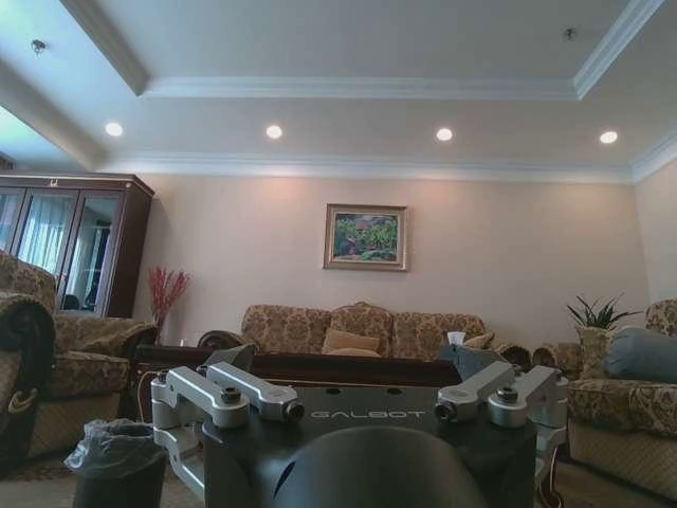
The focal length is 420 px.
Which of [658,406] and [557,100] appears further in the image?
[557,100]

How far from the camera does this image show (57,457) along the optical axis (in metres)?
1.825

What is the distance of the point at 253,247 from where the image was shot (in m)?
4.033

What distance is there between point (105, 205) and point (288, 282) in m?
1.824

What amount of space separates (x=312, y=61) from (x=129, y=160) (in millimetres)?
2408

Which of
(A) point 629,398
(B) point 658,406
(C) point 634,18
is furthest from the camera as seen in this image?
(C) point 634,18

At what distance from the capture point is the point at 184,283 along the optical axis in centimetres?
392.9

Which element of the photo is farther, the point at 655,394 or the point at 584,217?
the point at 584,217

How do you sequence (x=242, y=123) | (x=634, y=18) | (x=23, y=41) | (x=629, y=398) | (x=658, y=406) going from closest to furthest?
(x=658, y=406) < (x=629, y=398) < (x=634, y=18) < (x=23, y=41) < (x=242, y=123)

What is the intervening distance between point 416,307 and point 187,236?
2.318m

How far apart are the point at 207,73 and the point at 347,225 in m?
1.787

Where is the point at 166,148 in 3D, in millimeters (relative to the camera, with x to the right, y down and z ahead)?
(-1711, -1113, 4221)

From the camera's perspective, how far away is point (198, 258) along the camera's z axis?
4028mm

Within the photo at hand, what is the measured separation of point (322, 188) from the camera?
416.1cm

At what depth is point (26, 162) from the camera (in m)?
4.233

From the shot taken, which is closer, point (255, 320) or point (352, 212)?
point (255, 320)

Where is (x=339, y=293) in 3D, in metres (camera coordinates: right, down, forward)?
(0.048, 0.339, 3.870)

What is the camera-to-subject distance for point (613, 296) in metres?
3.731

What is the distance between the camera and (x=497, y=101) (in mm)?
3199

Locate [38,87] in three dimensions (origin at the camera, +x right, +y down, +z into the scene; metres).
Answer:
(-2.411, -1.390, 3.348)

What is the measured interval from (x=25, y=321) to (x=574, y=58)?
358.4 cm

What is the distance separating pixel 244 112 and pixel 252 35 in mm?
774

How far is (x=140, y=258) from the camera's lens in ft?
13.221
